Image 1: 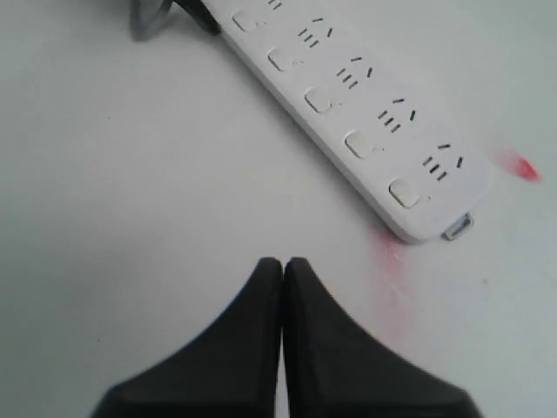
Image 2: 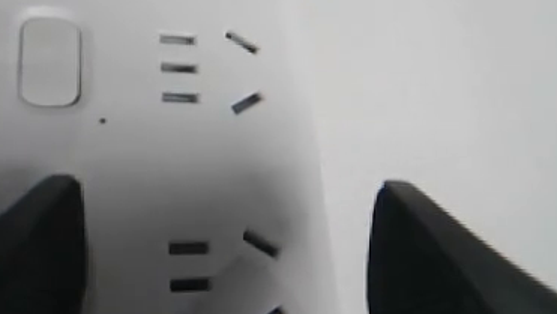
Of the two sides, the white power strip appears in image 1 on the right.
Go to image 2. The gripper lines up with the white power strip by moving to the left.
